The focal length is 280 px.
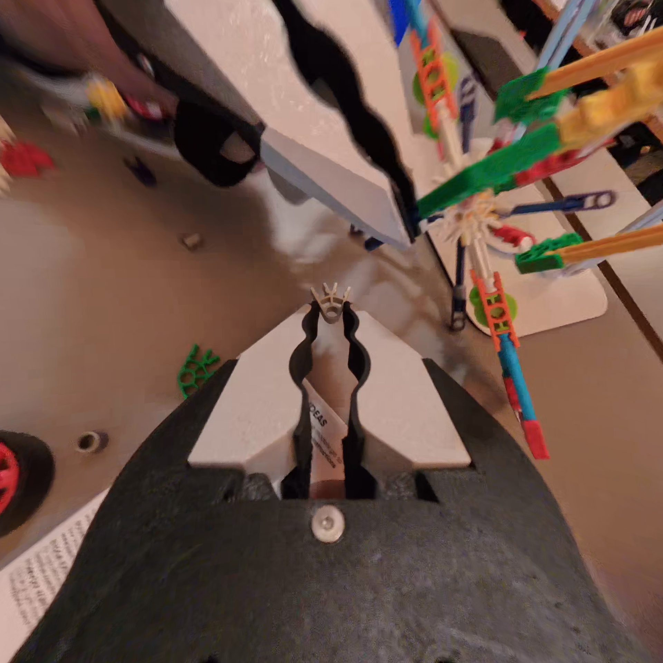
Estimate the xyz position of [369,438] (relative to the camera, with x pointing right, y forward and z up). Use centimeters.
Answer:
(0.9, 6.9, -2.7)

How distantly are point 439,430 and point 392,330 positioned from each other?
0.432 feet

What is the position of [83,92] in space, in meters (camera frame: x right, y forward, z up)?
(-0.184, 0.206, 0.177)

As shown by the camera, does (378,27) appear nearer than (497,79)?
Yes

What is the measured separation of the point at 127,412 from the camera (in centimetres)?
14.1

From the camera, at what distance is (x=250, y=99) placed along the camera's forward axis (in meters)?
0.084

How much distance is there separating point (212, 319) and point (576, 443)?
0.867 ft

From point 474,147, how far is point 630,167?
1.906 meters

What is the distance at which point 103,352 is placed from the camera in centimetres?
14.8

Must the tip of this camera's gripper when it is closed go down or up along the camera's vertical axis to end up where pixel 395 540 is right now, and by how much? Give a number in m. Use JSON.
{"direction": "down", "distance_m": 0.051}

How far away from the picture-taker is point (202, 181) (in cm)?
20.6

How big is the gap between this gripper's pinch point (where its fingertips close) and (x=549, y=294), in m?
0.218

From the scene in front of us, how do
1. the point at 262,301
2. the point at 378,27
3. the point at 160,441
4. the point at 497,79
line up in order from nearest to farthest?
1. the point at 160,441
2. the point at 378,27
3. the point at 262,301
4. the point at 497,79

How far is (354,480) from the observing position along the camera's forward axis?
0.149 m

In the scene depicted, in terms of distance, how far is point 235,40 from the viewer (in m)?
0.083

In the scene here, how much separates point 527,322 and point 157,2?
27.1 cm

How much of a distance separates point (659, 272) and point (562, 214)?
12.8cm

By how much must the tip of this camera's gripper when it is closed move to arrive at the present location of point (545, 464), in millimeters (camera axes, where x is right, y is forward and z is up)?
(143, 35, -105)

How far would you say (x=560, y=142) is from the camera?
6.8 centimetres

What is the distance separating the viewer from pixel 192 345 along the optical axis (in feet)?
0.529

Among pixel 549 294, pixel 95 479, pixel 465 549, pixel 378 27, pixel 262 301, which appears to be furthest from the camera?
pixel 549 294

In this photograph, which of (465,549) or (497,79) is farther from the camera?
(497,79)

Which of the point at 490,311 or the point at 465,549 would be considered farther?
the point at 490,311

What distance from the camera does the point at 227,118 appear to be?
89 millimetres

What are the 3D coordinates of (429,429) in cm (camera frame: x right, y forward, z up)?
(2.5, 7.1, -2.5)

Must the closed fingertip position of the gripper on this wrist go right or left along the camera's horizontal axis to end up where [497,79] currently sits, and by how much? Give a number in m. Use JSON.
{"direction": "right", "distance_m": 0.235}

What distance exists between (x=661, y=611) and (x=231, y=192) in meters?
0.387
